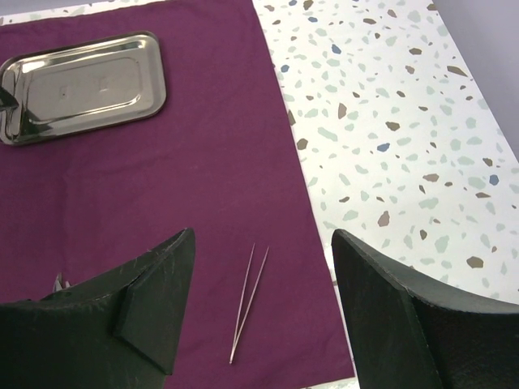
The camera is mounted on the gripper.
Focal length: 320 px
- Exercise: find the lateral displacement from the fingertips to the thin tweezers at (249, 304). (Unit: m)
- Left 0.017m
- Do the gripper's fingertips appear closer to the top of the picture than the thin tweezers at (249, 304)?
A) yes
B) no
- A) yes
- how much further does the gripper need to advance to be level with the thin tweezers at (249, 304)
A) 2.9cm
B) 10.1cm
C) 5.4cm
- C) 5.4cm
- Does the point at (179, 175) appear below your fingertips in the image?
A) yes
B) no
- B) no
